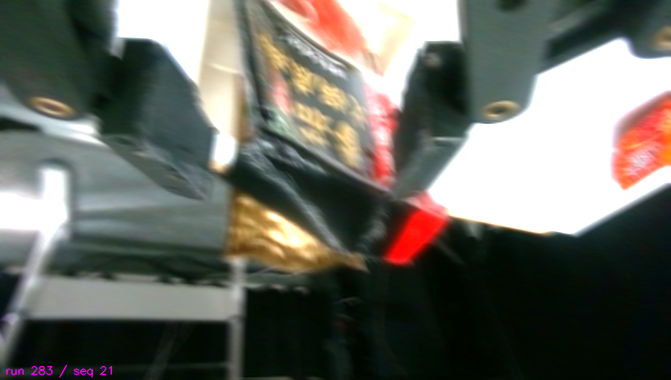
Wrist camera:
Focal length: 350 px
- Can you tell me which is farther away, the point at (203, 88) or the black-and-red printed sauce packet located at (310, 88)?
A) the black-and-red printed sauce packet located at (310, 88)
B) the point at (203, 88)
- B
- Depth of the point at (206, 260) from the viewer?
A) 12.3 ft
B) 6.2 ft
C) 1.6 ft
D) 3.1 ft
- B
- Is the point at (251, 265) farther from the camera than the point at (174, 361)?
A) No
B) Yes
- B
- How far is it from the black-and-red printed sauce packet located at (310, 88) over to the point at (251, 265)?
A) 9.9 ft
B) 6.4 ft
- B
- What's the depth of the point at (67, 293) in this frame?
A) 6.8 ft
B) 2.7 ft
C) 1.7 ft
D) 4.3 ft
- D
